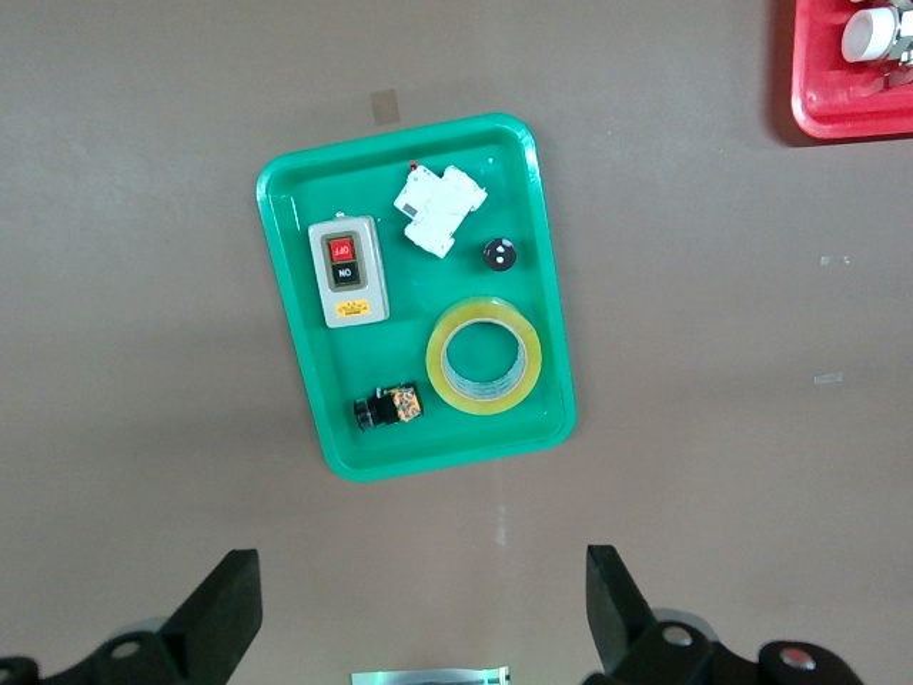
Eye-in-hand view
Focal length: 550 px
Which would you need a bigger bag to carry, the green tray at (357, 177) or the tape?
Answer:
The green tray.
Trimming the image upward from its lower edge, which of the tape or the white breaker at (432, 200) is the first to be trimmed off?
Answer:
The tape.
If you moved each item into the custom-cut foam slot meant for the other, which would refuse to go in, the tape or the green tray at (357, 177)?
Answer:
The green tray.
